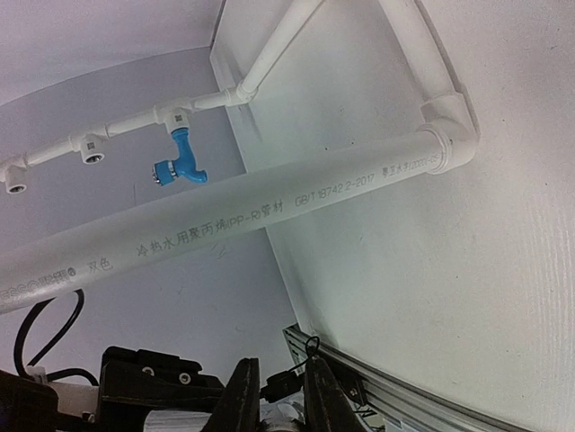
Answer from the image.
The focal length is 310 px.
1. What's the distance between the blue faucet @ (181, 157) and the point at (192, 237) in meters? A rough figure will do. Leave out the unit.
0.39
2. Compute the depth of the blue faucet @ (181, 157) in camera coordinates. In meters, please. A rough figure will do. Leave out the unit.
0.47
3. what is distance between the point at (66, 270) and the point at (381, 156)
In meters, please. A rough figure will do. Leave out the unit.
0.15
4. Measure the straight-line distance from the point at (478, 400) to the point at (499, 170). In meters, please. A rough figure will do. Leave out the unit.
0.24
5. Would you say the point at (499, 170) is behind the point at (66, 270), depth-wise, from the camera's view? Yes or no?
Yes
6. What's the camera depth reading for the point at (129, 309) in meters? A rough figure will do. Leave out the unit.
0.60
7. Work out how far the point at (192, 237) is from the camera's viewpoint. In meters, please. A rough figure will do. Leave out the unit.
0.12
